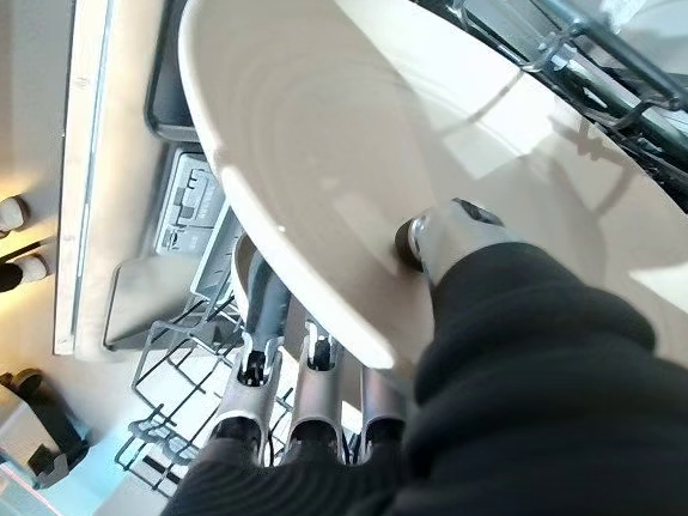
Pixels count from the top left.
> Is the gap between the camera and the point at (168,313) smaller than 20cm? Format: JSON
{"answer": false}
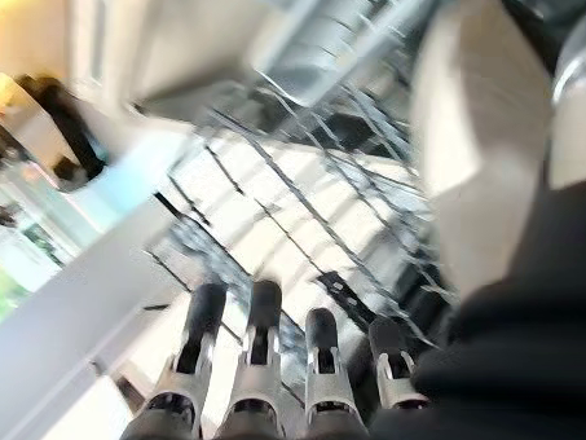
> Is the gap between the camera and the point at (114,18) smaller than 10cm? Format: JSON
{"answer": false}
